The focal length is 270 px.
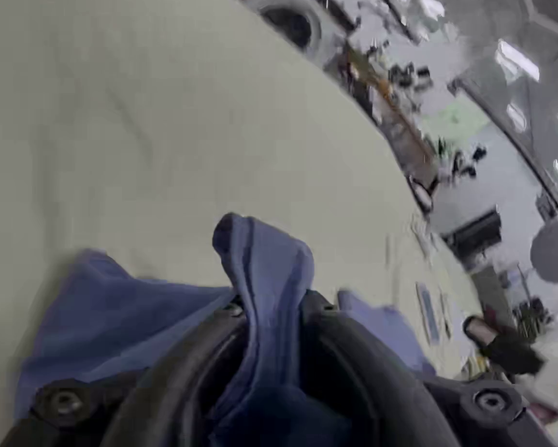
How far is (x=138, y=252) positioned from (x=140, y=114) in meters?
0.130

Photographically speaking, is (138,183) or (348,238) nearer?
(138,183)

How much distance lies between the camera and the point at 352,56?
145.9 cm

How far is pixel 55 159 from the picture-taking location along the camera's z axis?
142 mm

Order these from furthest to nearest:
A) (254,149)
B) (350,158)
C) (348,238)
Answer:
(350,158)
(348,238)
(254,149)

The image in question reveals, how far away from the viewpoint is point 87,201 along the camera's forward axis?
0.508 feet

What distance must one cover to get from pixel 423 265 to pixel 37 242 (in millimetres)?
851

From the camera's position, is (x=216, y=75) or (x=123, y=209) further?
(x=216, y=75)

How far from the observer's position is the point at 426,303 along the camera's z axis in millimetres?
597

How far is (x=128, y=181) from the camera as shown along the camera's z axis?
18.6cm

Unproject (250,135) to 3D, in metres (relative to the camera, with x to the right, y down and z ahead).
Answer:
(-0.038, -0.117, 0.353)

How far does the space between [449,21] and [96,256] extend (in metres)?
8.234

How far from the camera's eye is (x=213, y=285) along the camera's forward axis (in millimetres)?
210

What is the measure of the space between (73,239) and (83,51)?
0.184 metres

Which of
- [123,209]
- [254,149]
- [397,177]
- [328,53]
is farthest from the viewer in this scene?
[328,53]

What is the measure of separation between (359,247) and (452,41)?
24.219 ft

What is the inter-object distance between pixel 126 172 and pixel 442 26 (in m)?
8.030

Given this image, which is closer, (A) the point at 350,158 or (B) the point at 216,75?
(B) the point at 216,75

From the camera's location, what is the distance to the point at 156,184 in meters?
0.206

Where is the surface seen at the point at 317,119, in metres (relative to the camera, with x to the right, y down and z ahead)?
(0.094, -0.248, 0.621)

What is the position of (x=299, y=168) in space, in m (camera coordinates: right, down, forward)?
(0.032, -0.085, 0.420)

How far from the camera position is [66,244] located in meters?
0.135

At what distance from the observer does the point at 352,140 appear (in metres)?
0.788
